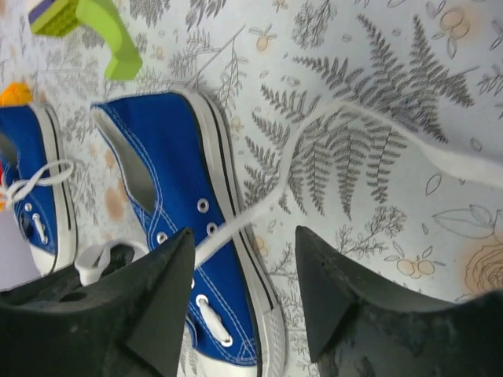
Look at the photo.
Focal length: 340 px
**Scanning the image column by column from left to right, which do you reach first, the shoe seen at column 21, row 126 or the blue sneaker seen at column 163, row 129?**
the shoe

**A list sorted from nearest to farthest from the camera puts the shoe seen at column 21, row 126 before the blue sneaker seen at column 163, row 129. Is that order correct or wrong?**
wrong

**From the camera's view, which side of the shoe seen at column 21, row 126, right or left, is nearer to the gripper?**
right

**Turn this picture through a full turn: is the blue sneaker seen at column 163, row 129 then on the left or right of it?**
left

